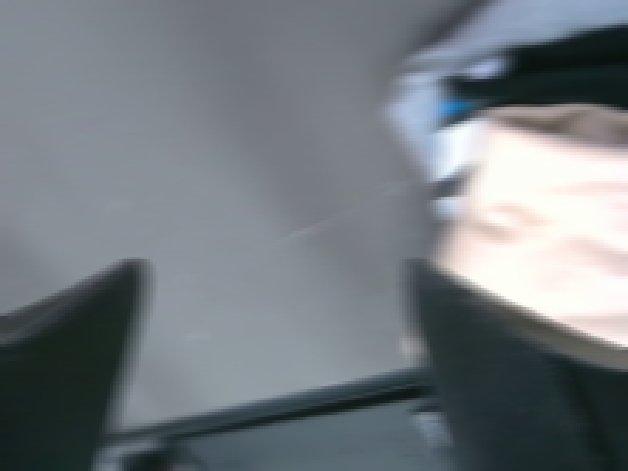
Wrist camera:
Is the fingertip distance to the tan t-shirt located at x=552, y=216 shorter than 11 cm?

No.

